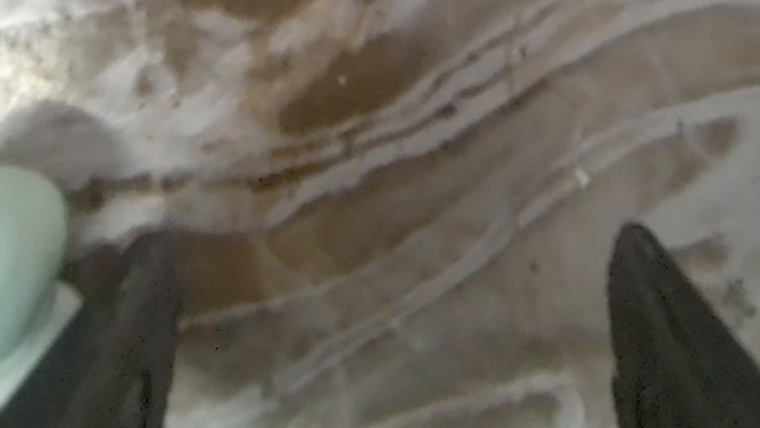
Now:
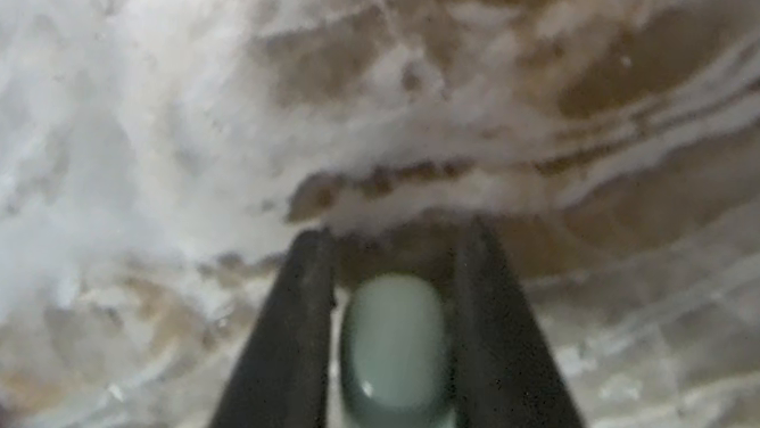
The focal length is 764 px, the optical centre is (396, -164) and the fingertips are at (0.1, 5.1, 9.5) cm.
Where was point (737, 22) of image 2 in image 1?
[435, 51]
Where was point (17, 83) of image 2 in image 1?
out of view
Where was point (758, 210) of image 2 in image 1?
[436, 233]
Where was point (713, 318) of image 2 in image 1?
[390, 347]
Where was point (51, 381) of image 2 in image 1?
out of view
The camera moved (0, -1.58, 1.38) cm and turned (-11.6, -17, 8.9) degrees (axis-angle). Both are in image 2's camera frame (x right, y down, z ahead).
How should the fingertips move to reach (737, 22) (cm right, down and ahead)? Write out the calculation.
Match in image 1: (435, 51)
Lens distortion: small
Without the rotation = (435, 51) rotated by (11.6, 17, -8.9) degrees = (690, -128)
Parallax in y = -128 - 22 = -150 px
Pixels from centre = -128 - (-164) = 36 px
Depth = (focal length * move down - pixels from centre * move ahead) / parallax = (764 * (-1.58) - 36 * 1.38) / (-150) = (-1207.12 - 49.68) / (-150) = -1256.8 / (-150) = 8.4 cm
Right of the camera ~ 3.8 cm
Down from the camera ~ 1.9 cm
From the fingertips = (right, down, depth) - fingertips = (3.8, 1.9, 8.4) - (0.1, 5.1, 9.5) = (3.7, -3.2, -1.1) cm
Between the fingers? no
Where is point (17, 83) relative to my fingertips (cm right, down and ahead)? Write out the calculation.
Match in image 1: out of view, so can't triangulate
Depth ~ 9.6 cm
Right of the camera ~ -4.8 cm
Down from the camera ~ 2.9 cm
From the fingertips = (right, down, depth) - fingertips = (-4.8, 2.9, 9.6) - (0.1, 5.1, 9.5) = (-4.9, -2.2, 0.1) cm
Between the fingers? no
